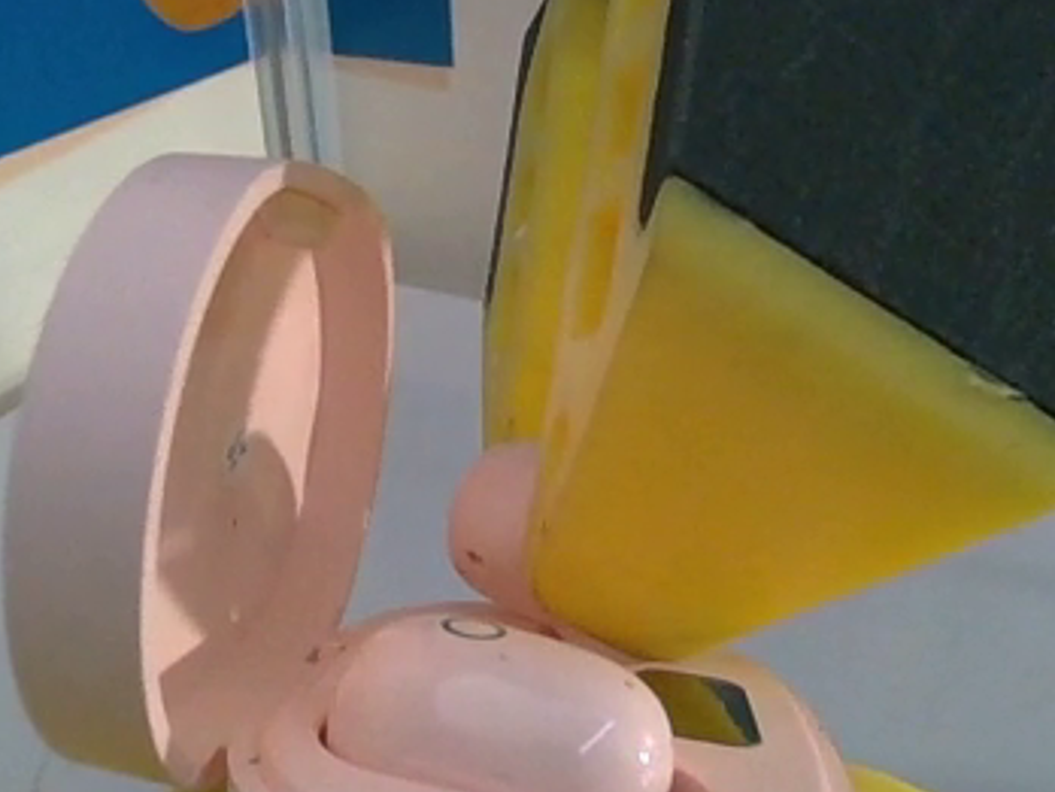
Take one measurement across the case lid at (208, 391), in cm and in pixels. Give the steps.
Actual size: about 3.6 cm
Opposite edges: (133, 771), (255, 161)
Size in pixels = sqrt((255 - 133)^2 + (771 - 161)^2) = 622 px
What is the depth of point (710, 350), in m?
0.076
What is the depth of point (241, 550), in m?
0.093
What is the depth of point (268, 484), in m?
0.096
